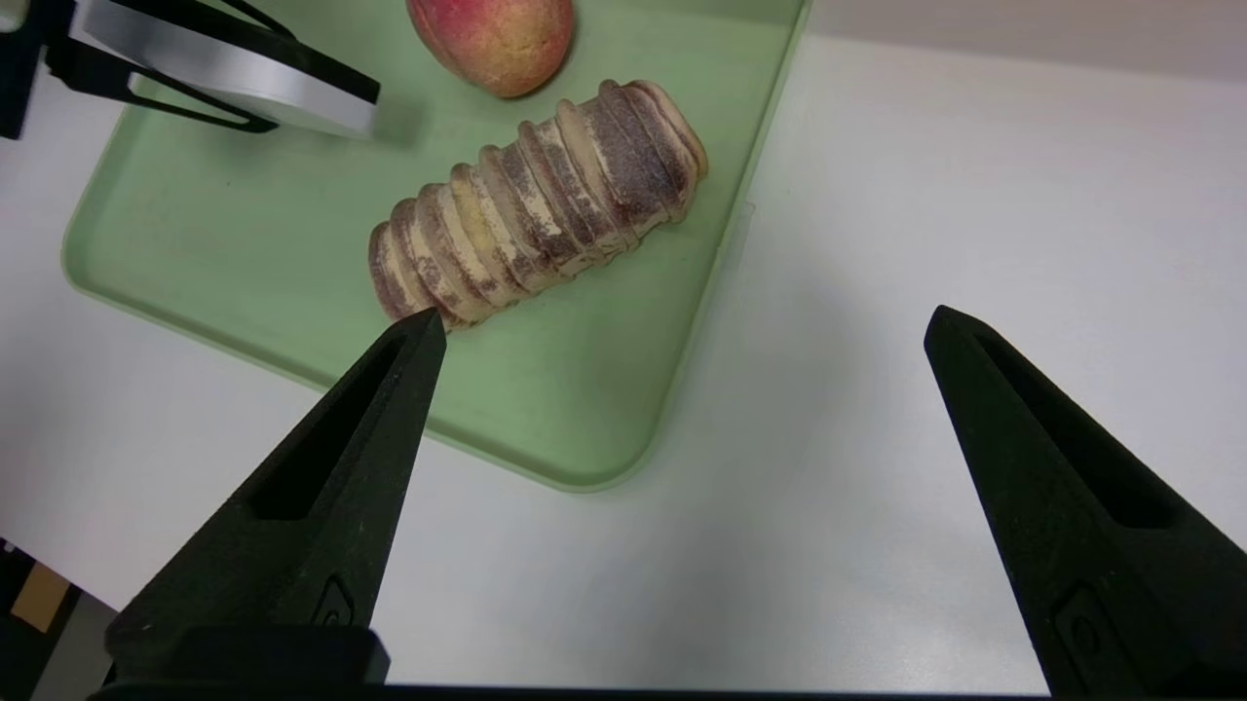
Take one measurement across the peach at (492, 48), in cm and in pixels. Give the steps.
Real span ≈ 6.1 cm
Edge pixels: (429, 48), (567, 48)
Span in the image = 567 - 429 = 138 px
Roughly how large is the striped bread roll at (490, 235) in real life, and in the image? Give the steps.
Real span ≈ 14.8 cm
Edge pixels: (379, 300), (686, 123)
Span in the image = sqrt((686 - 379)^2 + (300 - 123)^2) = 354 px
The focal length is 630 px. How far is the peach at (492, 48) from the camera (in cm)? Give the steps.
Depth = focal length * real span / span in the image = 630 * 6.1 / 138 = 27.8 cm
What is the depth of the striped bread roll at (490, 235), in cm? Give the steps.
Depth = focal length * real span / span in the image = 630 * 14.8 / 354 = 26.3 cm
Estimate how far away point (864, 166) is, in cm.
26.3
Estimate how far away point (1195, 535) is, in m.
0.067
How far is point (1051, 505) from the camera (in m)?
0.077
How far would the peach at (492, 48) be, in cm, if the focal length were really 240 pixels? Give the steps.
Depth = focal length * real span / span in the image = 240 * 6.1 / 138 = 10.6 cm
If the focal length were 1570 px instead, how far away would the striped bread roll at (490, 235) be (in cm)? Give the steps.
Depth = focal length * real span / span in the image = 1570 * 14.8 / 354 = 65.6 cm
